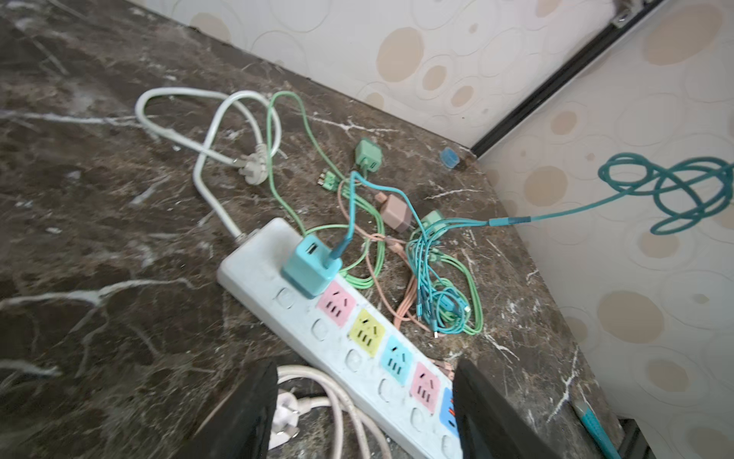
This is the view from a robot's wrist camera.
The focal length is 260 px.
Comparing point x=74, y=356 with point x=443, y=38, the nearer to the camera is point x=74, y=356.
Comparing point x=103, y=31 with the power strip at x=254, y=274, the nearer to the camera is the power strip at x=254, y=274.
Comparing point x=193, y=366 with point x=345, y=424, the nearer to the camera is point x=193, y=366.
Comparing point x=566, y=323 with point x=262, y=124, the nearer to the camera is point x=262, y=124.
